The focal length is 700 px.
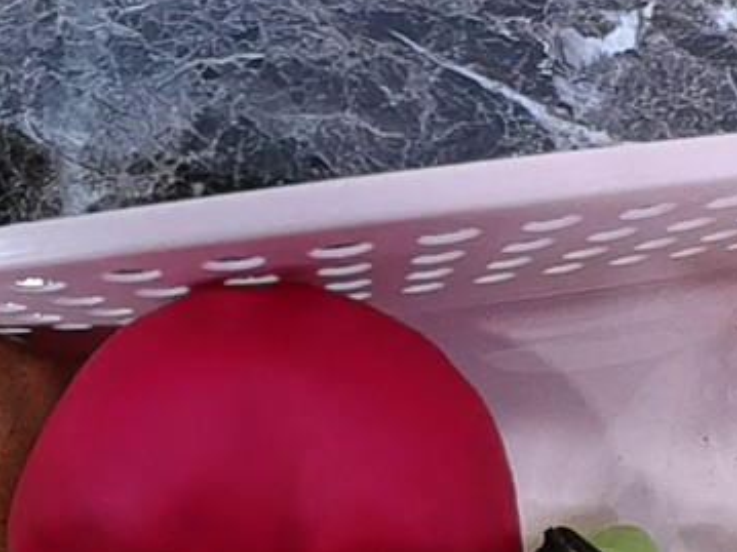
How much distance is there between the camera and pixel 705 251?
0.14 meters

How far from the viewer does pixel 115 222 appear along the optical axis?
0.273 feet

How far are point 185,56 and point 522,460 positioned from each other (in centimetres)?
13.0

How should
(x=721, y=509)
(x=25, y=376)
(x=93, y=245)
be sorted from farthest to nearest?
(x=721, y=509), (x=25, y=376), (x=93, y=245)

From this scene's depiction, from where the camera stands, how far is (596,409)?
15.8 centimetres

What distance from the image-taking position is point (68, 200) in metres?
0.17

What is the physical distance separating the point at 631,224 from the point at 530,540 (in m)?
0.09

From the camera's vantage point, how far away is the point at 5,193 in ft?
0.55

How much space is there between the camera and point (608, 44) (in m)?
0.17

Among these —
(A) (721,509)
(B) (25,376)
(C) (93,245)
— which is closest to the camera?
(C) (93,245)

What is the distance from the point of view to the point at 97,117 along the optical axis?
0.556ft

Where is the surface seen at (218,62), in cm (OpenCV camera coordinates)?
(-3.8, -5.5, 17.1)

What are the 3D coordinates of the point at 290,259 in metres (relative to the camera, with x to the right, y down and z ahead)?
(-0.011, -0.002, 0.095)

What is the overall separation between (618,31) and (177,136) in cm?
11.9

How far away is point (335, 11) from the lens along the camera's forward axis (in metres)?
0.17

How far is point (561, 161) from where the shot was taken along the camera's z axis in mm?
84

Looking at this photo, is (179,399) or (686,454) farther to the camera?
(686,454)

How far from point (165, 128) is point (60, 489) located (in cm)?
10.8

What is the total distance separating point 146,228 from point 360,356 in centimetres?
3.2

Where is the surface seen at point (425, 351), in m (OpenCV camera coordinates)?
(0.008, 0.011, 0.098)

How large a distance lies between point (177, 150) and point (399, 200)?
0.332 ft

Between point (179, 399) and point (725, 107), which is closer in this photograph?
point (179, 399)

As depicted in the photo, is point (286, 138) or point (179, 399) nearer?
point (179, 399)
